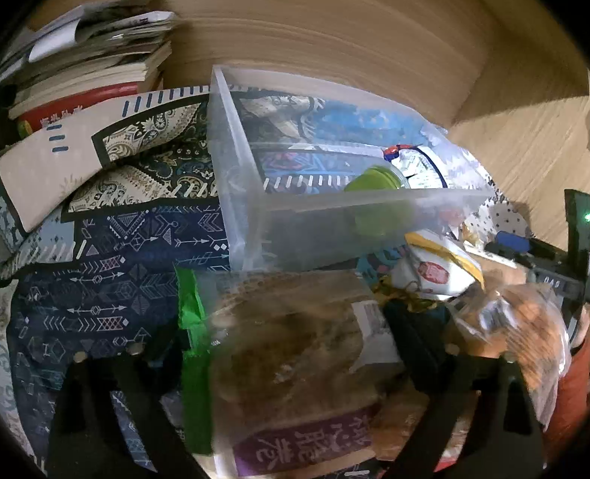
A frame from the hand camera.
Input: camera to the point at [216, 254] distance pls
(Unit: inches)
Output: 5.3 in
Input: Point to a green-lidded cup, then give the depth in inches.
Output: [374, 180], 5.8 in
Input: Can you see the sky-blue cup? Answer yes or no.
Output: no
